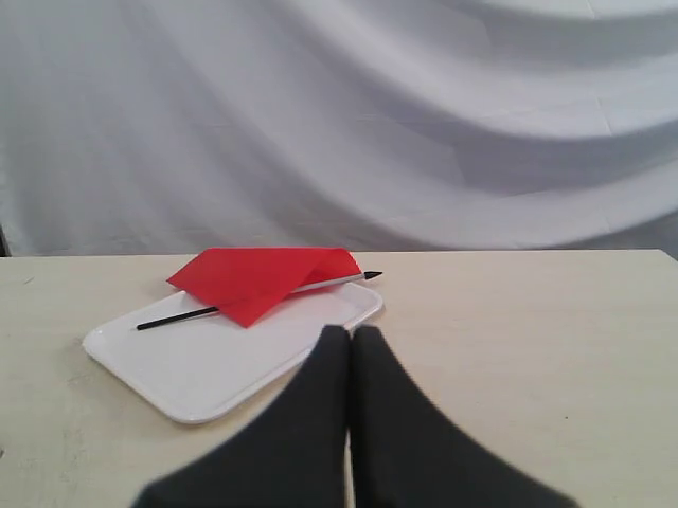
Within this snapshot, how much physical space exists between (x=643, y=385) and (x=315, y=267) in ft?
1.14

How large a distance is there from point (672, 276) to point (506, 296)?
231mm

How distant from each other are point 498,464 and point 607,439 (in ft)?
1.32

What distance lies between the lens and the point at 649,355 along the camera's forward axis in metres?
0.50

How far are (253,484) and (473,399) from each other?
419 millimetres

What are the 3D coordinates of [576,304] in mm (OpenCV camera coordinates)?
(272, 82, 598)

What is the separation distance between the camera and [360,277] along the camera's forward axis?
0.65 metres

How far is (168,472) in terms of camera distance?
14.49 inches

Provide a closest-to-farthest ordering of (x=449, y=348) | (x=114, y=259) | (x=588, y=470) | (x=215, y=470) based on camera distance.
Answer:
(x=215, y=470) < (x=588, y=470) < (x=449, y=348) < (x=114, y=259)

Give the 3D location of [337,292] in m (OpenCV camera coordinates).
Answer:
(0.000, 0.071, 0.616)

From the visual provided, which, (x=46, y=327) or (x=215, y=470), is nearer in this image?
(x=215, y=470)

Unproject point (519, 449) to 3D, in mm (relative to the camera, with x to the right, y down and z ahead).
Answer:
(135, 160, 390)

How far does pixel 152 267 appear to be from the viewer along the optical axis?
2.252ft

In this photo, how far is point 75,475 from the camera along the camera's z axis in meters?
0.37

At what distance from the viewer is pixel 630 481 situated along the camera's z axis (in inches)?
14.21

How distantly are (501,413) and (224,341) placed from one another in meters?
0.27

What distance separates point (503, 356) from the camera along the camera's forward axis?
50.1 centimetres

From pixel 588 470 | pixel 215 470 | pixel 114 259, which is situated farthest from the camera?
pixel 114 259

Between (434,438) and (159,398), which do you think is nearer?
(434,438)

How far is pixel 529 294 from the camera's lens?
0.62 metres

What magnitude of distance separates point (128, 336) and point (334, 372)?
49.3cm

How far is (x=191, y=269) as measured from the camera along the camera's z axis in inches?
25.31

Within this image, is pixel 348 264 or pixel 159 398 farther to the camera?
pixel 348 264
